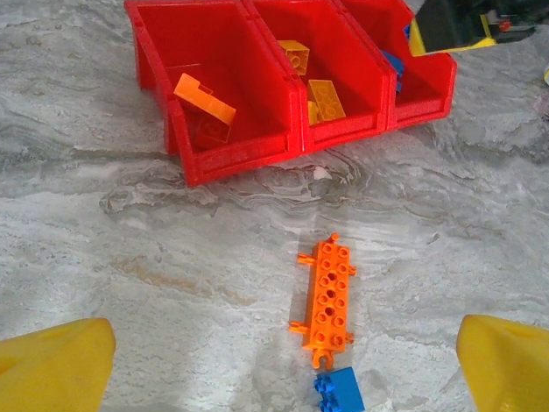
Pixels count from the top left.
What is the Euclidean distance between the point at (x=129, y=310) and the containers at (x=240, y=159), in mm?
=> Roughly 161 mm
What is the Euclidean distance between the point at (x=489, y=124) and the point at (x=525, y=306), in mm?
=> Roughly 284 mm
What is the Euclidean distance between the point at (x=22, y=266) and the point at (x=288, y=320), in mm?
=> Roughly 218 mm
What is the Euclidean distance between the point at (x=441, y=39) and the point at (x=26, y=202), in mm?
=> Roughly 390 mm
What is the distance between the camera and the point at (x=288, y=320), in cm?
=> Roughly 30.2 cm
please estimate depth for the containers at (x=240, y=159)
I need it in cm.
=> Roughly 32.5 cm
